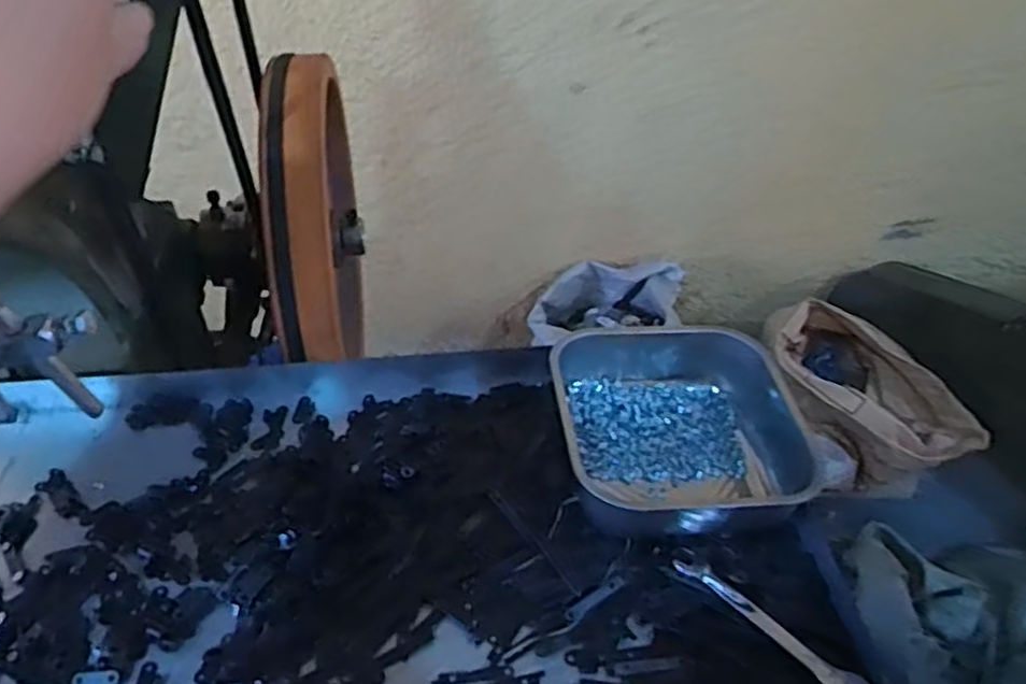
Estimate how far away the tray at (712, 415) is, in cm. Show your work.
Edge pixels: (562, 431), (808, 431)
Real span ≈ 19.2 cm
Span in pixels = 808 − 562 = 246 px
Focal length ≈ 780 px
Depth = focal length × real span / span in pixels = 780 × 19.2 / 246 = 60.9 cm
